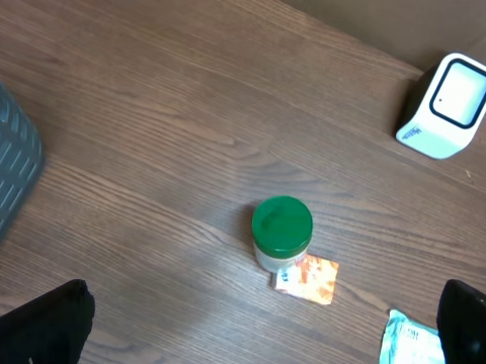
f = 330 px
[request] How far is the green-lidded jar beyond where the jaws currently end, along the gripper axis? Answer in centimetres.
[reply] roughly 23.2cm
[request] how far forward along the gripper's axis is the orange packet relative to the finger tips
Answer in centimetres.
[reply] roughly 23.9cm
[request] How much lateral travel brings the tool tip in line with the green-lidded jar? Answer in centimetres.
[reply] right by 3.4cm
